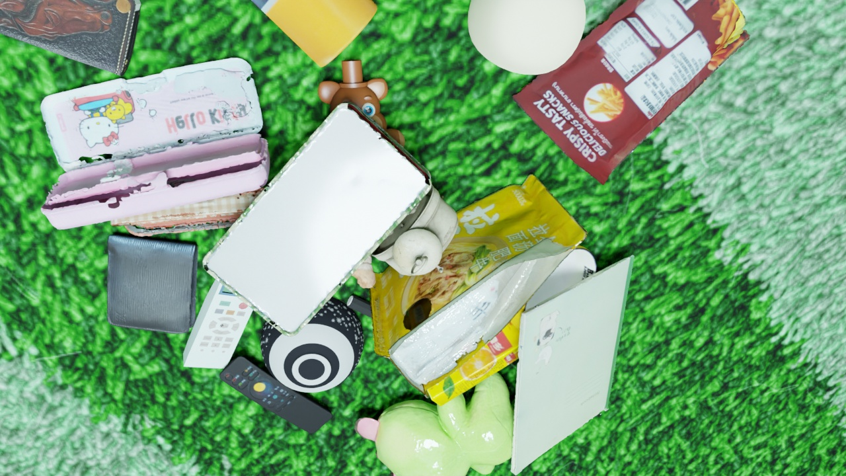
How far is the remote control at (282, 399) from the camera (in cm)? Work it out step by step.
Edge pixels: (227, 365), (322, 425)
Physical size across the line of sight ≈ 13.7 cm
Apparent size = √((322 − 227)² + (425 − 365)²) = 112 px
Focal length ≈ 610 px
Depth = focal length × physical size ÷ apparent size = 610 × 13.7 ÷ 112 = 74.6 cm
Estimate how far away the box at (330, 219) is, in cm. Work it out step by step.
Edge pixels: (395, 141), (250, 305)
Physical size across the line of sight ≈ 20.4 cm
Apparent size = √((395 − 250)² + (305 − 141)²) = 219 px
Depth = focal length × physical size ÷ apparent size = 610 × 20.4 ÷ 219 = 56.8 cm
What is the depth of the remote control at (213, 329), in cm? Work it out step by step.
Edge pixels: (222, 285), (185, 366)
Physical size across the line of sight ≈ 10.1 cm
Apparent size = √((222 − 185)² + (366 − 285)²) = 89 px
Depth = focal length × physical size ÷ apparent size = 610 × 10.1 ÷ 89 = 69.2 cm
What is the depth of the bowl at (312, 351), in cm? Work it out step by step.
Edge pixels: (265, 366), (362, 329)
Physical size across the line of sight ≈ 12.0 cm
Apparent size = √((362 − 265)² + (366 − 329)²) = 104 px
Depth = focal length × physical size ÷ apparent size = 610 × 12.0 ÷ 104 = 70.4 cm
